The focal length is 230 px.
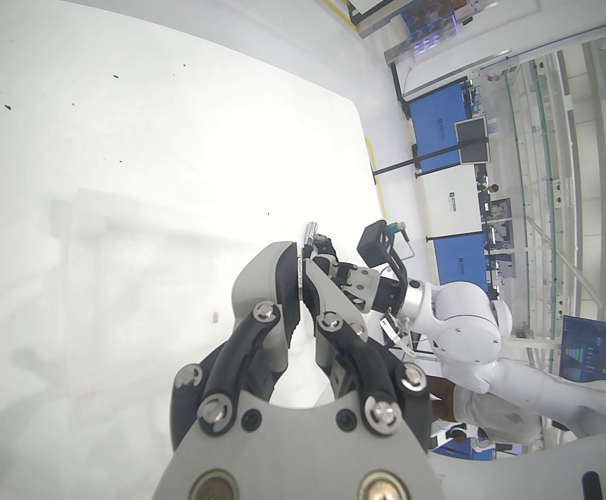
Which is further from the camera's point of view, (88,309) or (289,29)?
(289,29)

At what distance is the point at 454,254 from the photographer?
12.377ft

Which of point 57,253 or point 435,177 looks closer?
point 57,253

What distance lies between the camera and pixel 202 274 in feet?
0.84

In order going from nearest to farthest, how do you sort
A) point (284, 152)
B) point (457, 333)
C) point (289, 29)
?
point (457, 333) < point (284, 152) < point (289, 29)

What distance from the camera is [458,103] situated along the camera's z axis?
10.643 feet

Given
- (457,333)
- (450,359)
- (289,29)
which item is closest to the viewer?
(457,333)

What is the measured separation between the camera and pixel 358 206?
2.042 ft

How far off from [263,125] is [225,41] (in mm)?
1373

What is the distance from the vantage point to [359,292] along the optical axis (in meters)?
0.34

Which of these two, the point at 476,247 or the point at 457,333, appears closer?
the point at 457,333

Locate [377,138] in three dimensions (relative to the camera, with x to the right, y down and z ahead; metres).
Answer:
(1.013, -1.530, 2.833)

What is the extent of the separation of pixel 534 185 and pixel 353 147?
14.356ft

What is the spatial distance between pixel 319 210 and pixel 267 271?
15.01 inches

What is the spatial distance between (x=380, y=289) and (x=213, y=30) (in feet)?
5.41

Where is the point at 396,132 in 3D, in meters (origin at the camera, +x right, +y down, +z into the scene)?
(1.528, -1.938, 3.421)

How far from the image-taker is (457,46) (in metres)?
2.94

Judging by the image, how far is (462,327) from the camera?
0.28 meters

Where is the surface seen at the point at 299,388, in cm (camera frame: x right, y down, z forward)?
(0.4, 22.1, 37.8)

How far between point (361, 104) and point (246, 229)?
2.99m

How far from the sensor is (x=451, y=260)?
12.548 feet

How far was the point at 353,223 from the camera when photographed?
1.941 feet
